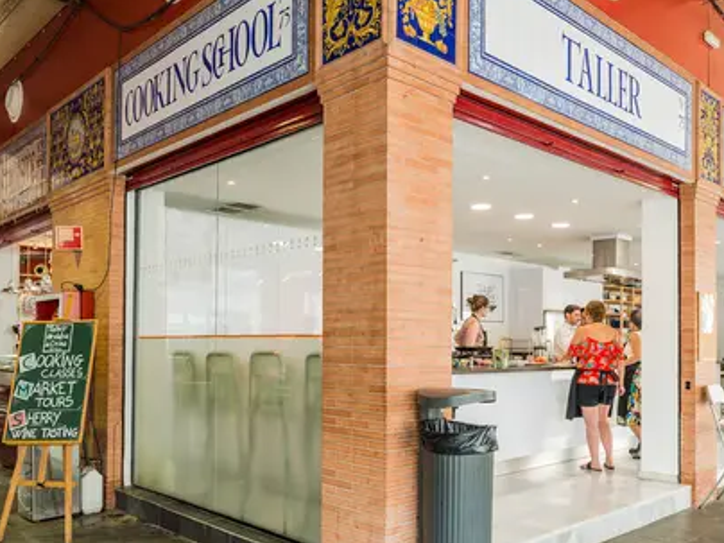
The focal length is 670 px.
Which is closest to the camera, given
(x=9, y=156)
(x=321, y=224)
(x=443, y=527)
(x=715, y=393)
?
(x=443, y=527)

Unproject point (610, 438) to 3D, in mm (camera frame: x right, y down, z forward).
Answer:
(2307, 1549, 6070)

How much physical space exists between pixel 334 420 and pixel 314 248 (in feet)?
3.43

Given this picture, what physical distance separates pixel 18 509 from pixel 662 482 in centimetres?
518

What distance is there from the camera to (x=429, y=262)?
3.39 metres

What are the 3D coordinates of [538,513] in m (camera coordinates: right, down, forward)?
(1.21, 1.66, 4.50)

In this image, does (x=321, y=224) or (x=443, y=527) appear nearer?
(x=443, y=527)

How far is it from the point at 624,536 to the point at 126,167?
4.65 m

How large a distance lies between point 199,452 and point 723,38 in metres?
5.74

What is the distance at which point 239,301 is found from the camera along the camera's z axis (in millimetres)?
4645

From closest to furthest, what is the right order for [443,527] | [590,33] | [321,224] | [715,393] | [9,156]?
[443,527] < [321,224] < [590,33] < [715,393] < [9,156]

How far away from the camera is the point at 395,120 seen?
3.24 metres

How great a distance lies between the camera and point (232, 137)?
14.7 feet

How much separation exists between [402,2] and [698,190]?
3.51 meters

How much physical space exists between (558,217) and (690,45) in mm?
2822

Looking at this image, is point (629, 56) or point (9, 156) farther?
point (9, 156)

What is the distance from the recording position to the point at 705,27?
5.74 metres

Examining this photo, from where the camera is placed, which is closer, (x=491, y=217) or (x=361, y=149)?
(x=361, y=149)

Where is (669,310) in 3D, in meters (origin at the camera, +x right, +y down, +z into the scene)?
(2.64, 0.34, 5.62)

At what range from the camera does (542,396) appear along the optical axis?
20.5 feet

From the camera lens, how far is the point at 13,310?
347 inches

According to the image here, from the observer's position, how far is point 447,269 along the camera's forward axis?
3.46m

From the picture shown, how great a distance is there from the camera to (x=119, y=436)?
217 inches
